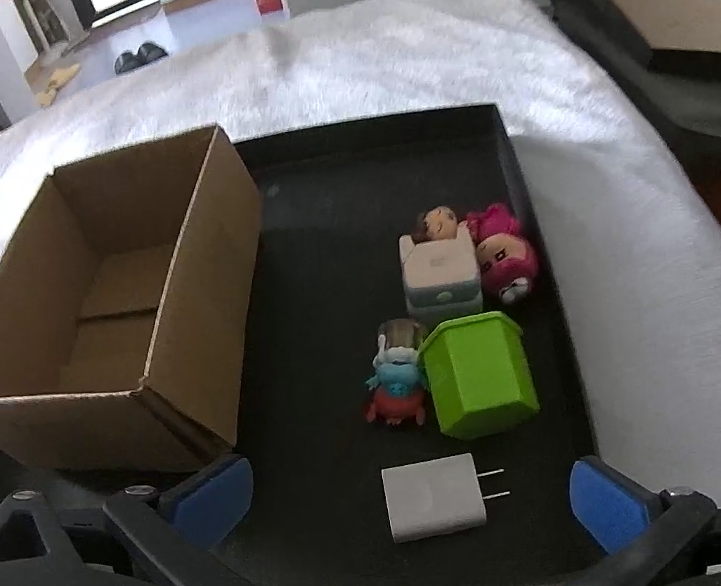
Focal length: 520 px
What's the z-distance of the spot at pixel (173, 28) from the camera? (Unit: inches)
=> Approx. 84.0 in.
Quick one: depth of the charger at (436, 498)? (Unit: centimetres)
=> Approx. 21.7 cm.
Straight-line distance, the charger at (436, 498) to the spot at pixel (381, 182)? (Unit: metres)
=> Approx. 0.239 m.
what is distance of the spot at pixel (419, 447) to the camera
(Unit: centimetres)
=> Approx. 25.1 cm.
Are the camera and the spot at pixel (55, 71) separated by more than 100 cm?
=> Yep.
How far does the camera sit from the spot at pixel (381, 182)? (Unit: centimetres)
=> Approx. 38.1 cm.
